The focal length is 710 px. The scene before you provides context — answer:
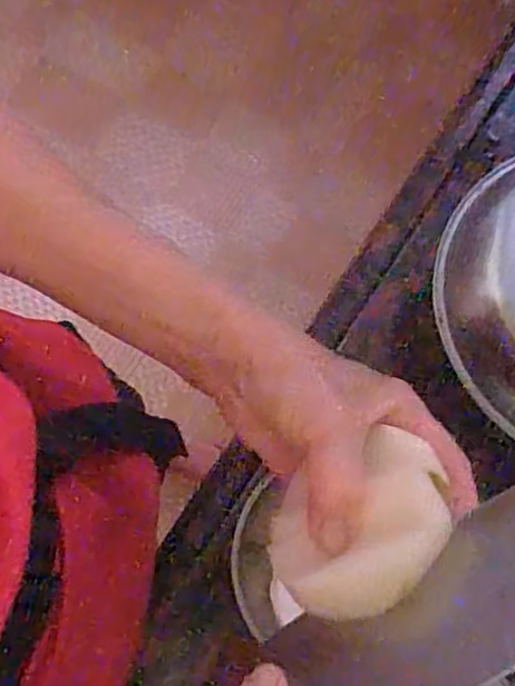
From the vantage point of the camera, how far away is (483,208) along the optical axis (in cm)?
43.7

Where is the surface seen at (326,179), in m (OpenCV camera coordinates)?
(0.051, -0.117, 0.537)

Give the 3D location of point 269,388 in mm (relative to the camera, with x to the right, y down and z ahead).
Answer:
(5, 19, 291)

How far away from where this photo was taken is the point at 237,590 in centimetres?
32.5

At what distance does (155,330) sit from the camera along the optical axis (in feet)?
1.040

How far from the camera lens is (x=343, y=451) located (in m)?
0.274

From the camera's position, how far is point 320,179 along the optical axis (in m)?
0.537

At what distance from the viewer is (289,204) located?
0.534 metres

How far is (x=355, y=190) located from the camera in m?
0.536

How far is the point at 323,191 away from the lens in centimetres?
53.5

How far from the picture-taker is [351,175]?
537 mm
